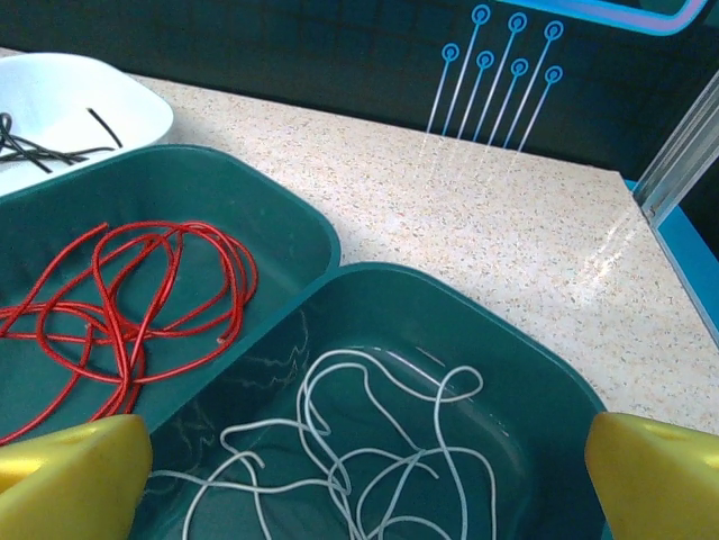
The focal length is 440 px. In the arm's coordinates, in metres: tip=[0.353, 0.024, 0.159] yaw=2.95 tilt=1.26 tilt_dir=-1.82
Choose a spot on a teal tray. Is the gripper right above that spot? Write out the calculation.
Teal tray: pixel (530, 416)
Spot straight below the gripper: below the image
Error right in the image ≈ 0.109 m
Error up in the image ≈ 0.073 m
Image right, in the arm's axes = (cos(yaw), sin(yaw)) = (cos(2.95), sin(2.95)) = (-0.982, 0.190)
Image up, in the arm's axes = (-sin(yaw), cos(yaw)) = (-0.190, -0.982)
Move = error right × image right + error up × image up = 0.109 × (-0.982, 0.190) + 0.073 × (-0.190, -0.982) = (-0.121, -0.051) m
Goal = tip + move = (0.353, 0.024) + (-0.121, -0.051) = (0.232, -0.027) m
Distance to move = √((-0.121)² + (-0.051)²) = 0.131 m
Lined up (within 0.02 m)? 0.131 ≥ 0.02, so no
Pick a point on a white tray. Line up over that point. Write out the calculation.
White tray: pixel (48, 89)
Spot straight below the gripper: below the image
Error right in the image ≈ -0.249 m
Error up in the image ≈ 0.321 m
Image right, in the arm's axes = (cos(yaw), sin(yaw)) = (cos(2.95), sin(2.95)) = (-0.982, 0.190)
Image up, in the arm's axes = (-sin(yaw), cos(yaw)) = (-0.190, -0.982)
Move = error right × image right + error up × image up = -0.249 × (-0.982, 0.190) + 0.321 × (-0.190, -0.982) = (0.184, -0.363) m
Goal = tip + move = (0.353, 0.024) + (0.184, -0.363) = (0.537, -0.339) m
Distance to move = √(0.184² + (-0.363)²) = 0.407 m
Already lined up (within 0.02 m)? 0.407 ≥ 0.02, so no
